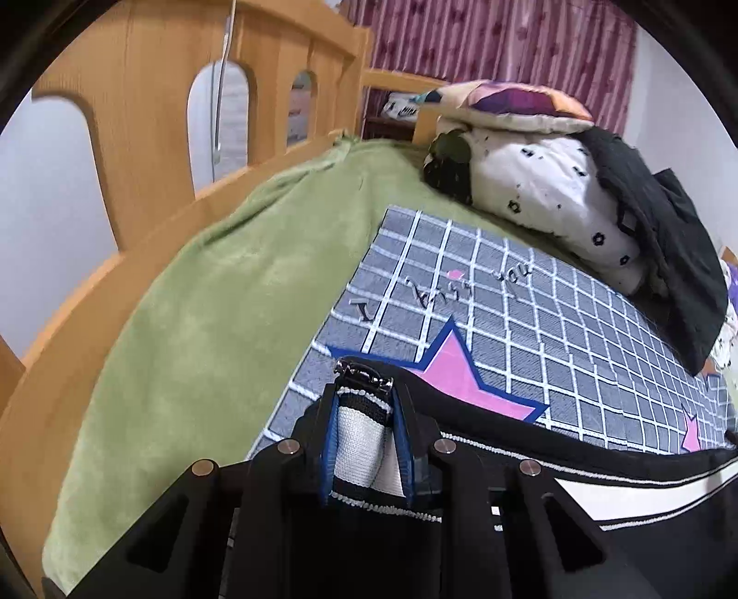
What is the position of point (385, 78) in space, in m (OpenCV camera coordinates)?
(0.059, -0.682, 0.586)

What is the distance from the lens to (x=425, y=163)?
1.985ft

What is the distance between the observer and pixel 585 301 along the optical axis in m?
0.319

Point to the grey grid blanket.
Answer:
[530, 322]

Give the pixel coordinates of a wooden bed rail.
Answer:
(138,138)

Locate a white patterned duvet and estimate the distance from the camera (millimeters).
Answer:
(553, 197), 358 millimeters

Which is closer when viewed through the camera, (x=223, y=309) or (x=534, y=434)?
(x=534, y=434)

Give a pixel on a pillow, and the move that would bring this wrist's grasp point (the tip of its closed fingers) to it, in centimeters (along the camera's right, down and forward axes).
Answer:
[516,104], offset (26.1, -40.5, 19.9)

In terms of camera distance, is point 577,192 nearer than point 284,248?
No

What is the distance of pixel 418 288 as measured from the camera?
0.288m

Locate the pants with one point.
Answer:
(576, 497)

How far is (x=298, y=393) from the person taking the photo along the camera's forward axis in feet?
0.615

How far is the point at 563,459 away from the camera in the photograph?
0.398ft

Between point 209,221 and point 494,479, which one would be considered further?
point 209,221

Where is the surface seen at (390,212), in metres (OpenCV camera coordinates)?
(0.034, -0.139, 0.348)

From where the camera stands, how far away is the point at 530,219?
41.1 centimetres

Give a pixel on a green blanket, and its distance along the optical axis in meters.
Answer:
[207, 300], 0.231 meters

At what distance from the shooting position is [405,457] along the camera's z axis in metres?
0.077

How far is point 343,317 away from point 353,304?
1.9 cm

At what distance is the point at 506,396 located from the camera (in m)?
0.210

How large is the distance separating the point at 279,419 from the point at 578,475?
7.59 inches

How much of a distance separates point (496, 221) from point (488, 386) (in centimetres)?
37.4

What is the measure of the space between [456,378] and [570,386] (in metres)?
0.131
